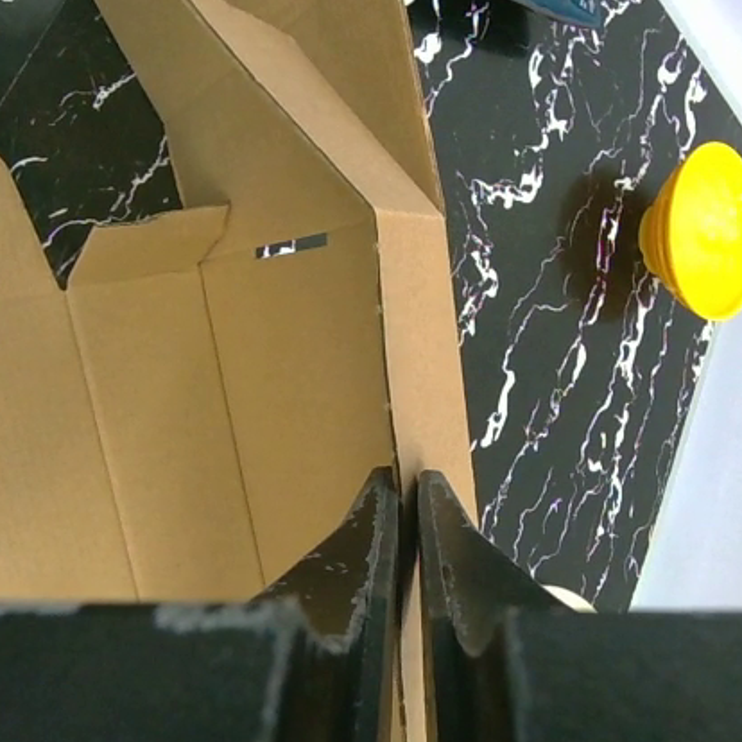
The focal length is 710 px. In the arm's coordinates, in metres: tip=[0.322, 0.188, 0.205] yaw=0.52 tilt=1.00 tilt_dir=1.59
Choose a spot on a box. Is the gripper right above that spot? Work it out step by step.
Box: pixel (149, 432)
Spot straight below the gripper: (139, 423)
Error right in the picture ≈ 0.005 m
Error up in the picture ≈ -0.004 m
Picture right, in the arm's axes = (cos(yaw), sin(yaw)) = (cos(0.52), sin(0.52)) = (0.868, 0.497)
Picture up, in the arm's axes = (-sin(yaw), cos(yaw)) = (-0.497, 0.868)
Move = error right × picture right + error up × picture up = 0.005 × (0.868, 0.497) + (-0.004) × (-0.497, 0.868) = (0.006, -0.001) m
New position = tip + move = (0.322, 0.188) + (0.006, -0.001) = (0.328, 0.187) m
Length of the move = √(0.006² + (-0.001)²) = 0.006 m
Lined up (within 0.02 m)? 0.006 < 0.02, so yes
